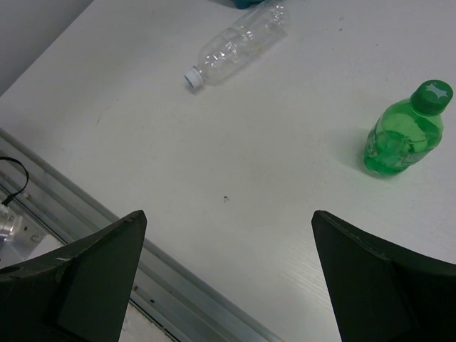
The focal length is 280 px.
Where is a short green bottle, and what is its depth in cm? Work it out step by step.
Position in the image: (405, 132)
Opposite edges: (390, 105), (429, 151)
Size in the image = √((429 - 390)² + (151 - 105)²) = 60 px
Real size ≈ 6.6 cm
Depth = focal length × real size / size in the image = 280 × 6.6 / 60 = 30.8 cm
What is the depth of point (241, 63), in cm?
51.6
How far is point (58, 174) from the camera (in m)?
0.50
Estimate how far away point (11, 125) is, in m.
0.57
